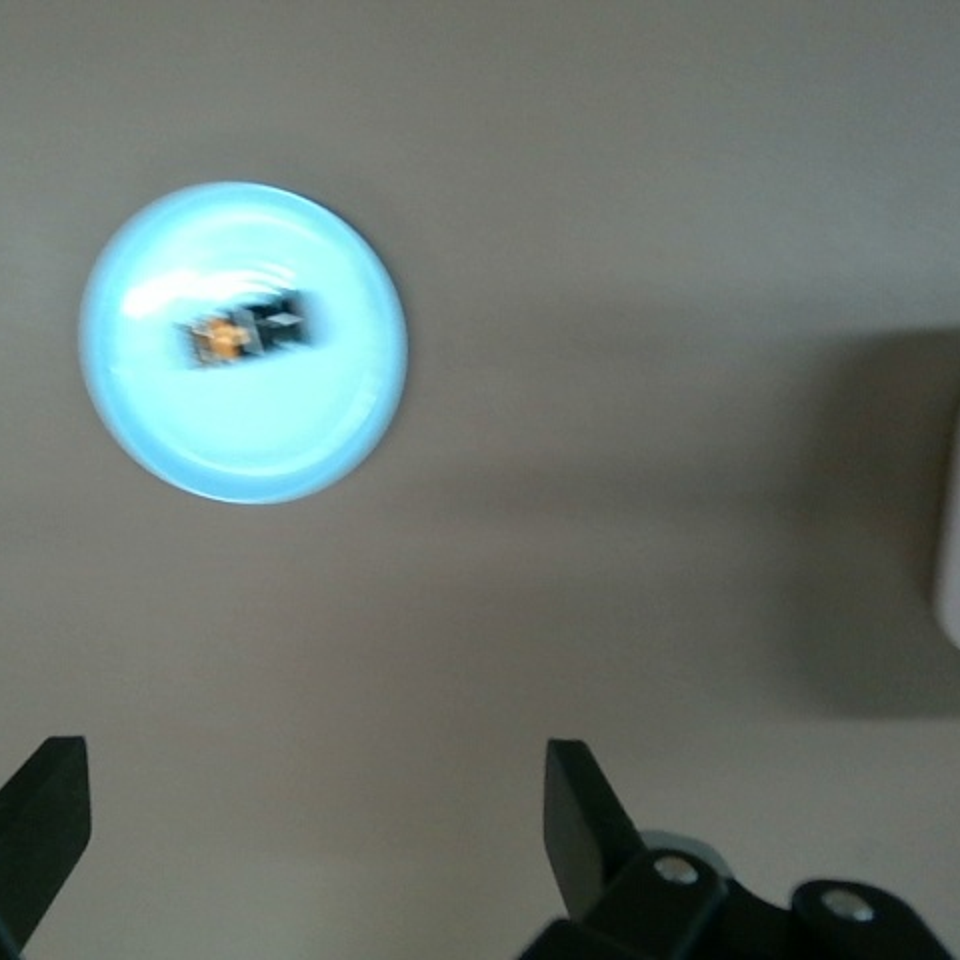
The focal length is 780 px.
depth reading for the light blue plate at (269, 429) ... 47.8 cm
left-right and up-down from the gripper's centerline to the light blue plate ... left 5.0 cm, up 7.1 cm
